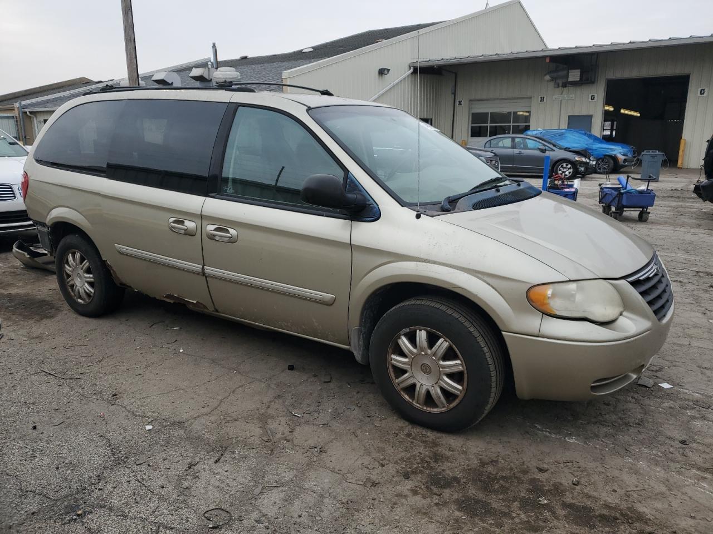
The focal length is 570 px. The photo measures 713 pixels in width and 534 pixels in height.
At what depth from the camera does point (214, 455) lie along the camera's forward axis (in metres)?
2.95

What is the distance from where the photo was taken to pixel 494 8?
2892cm

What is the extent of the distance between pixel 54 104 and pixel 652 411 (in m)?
31.7

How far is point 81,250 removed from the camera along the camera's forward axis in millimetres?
4680

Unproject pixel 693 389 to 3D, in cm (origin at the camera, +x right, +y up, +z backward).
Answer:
(217, -79, -366)

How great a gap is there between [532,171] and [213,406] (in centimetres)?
1647

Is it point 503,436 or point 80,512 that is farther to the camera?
point 503,436

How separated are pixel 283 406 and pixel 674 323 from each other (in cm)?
345

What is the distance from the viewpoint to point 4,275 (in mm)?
6586

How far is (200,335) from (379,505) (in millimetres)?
2493

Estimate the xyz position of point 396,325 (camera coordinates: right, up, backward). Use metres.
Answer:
(0.22, -0.32, -3.10)

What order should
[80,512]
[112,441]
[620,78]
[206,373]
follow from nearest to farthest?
1. [80,512]
2. [112,441]
3. [206,373]
4. [620,78]

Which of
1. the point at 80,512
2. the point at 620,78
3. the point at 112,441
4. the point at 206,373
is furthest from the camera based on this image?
the point at 620,78

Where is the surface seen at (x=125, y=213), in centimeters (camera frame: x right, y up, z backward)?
(-173, 40, -424)

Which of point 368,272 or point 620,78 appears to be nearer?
point 368,272

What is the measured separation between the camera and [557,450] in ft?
9.89

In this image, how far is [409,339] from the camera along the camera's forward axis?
3.12 m

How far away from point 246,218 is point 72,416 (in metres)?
1.57

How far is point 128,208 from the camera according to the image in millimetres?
4215

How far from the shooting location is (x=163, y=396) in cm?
359

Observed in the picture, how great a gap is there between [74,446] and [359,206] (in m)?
2.02

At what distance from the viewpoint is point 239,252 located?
3660 millimetres

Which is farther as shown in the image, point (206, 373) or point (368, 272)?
point (206, 373)
